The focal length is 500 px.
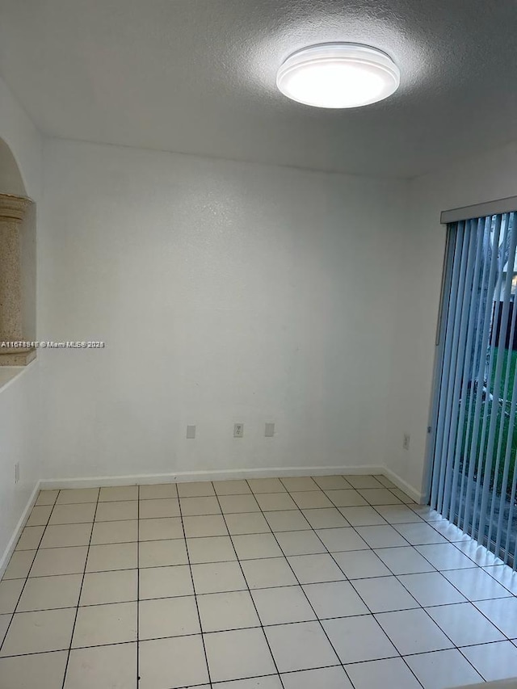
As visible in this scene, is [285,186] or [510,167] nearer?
[510,167]

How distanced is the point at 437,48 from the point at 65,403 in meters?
3.06

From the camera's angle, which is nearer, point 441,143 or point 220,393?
point 441,143

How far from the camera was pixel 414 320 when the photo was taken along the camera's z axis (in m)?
3.85

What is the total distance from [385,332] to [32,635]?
3.13 metres

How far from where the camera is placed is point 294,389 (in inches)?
158

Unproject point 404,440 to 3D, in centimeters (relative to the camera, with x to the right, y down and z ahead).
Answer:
(115, 76, 397)

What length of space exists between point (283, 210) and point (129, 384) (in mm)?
1740

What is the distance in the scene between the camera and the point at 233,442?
12.9 ft

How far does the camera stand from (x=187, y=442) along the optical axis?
12.6 feet

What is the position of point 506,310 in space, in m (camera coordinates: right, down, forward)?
(1.43, -0.20, 2.89)

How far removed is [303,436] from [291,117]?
2.44 meters

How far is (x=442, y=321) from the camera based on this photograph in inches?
139

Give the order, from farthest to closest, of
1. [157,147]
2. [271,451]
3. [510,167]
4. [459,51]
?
1. [271,451]
2. [157,147]
3. [510,167]
4. [459,51]

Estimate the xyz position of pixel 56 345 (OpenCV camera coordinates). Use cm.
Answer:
(-141, 1, 349)

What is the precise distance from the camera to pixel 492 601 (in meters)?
2.59

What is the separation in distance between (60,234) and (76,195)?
0.28m

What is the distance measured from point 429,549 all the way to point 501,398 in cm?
102

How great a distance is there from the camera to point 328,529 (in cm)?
326

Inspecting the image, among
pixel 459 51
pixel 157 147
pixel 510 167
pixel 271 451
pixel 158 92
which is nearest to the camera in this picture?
pixel 459 51

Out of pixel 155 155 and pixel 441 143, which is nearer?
pixel 441 143

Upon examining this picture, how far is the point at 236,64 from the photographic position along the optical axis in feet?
6.63

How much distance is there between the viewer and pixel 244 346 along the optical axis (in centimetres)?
386
